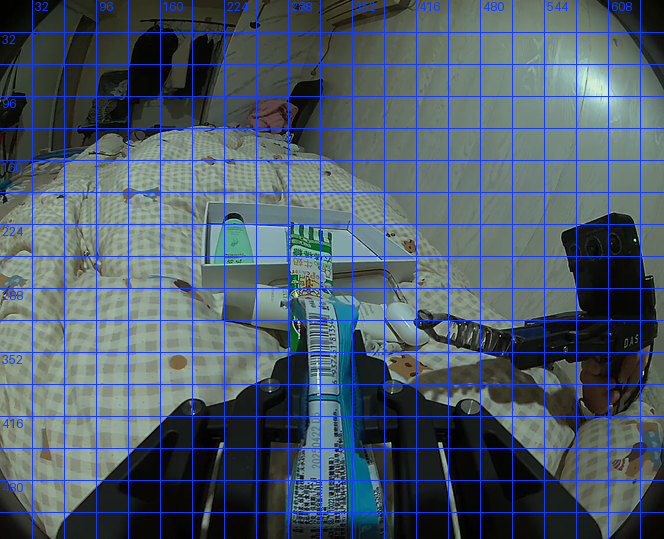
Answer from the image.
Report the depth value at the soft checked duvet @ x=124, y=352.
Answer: ~10.7 centimetres
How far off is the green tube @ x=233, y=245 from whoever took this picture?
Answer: ~29.4 centimetres
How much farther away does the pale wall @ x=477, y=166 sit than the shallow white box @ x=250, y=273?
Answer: ~40.4 centimetres
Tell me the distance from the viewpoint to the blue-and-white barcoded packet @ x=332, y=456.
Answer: ~6.9 centimetres
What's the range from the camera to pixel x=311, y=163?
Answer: ~70.7 centimetres
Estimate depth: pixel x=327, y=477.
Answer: ~6.3 centimetres
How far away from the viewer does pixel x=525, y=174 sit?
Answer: ~50.8 centimetres
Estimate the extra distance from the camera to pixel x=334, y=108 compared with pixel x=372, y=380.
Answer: ~119.2 centimetres
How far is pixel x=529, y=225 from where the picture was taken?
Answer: ~52.0 centimetres
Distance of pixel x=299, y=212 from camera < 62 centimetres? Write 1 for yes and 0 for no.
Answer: 1
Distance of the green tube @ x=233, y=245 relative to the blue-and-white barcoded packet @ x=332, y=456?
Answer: ~27.1 centimetres
